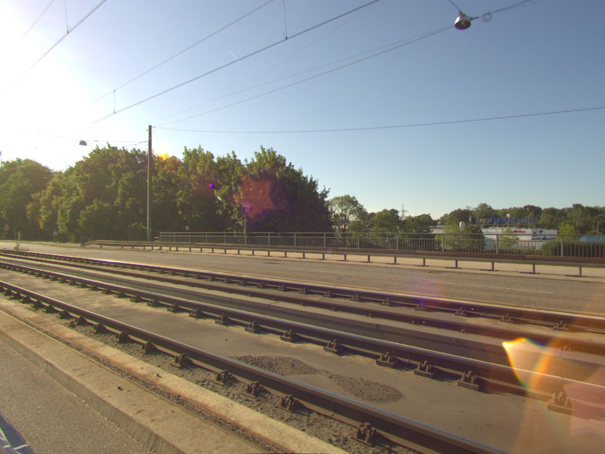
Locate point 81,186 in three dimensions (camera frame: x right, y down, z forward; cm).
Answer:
(-2895, -515, 4847)

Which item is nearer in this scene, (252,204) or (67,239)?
(252,204)

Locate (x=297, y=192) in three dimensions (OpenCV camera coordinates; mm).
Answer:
(-413, -2735, 30260)

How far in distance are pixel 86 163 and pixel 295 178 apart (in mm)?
33051

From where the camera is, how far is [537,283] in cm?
1157

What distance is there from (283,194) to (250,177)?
9.95ft

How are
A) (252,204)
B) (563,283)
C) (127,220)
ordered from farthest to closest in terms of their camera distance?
(127,220)
(252,204)
(563,283)

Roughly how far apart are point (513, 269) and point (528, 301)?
778 centimetres

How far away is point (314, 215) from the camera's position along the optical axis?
1250 inches

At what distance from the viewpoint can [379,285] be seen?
1029 cm

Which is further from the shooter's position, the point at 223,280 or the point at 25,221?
the point at 25,221

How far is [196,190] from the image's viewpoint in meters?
34.4

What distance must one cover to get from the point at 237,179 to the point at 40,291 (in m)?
23.2

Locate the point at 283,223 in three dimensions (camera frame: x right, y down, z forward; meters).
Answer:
(-1.49, -0.25, 29.27)

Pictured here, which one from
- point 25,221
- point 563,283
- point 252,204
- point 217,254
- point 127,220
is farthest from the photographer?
point 25,221

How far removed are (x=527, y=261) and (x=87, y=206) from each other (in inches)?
1973

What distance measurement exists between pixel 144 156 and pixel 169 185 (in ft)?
35.6

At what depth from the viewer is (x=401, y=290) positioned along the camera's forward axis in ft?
31.4

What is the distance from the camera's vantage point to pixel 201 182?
35359mm

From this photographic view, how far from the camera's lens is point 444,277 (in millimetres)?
12837

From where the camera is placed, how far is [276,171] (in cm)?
3235

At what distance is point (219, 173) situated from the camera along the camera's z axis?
35029mm

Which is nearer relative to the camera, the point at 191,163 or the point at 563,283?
the point at 563,283
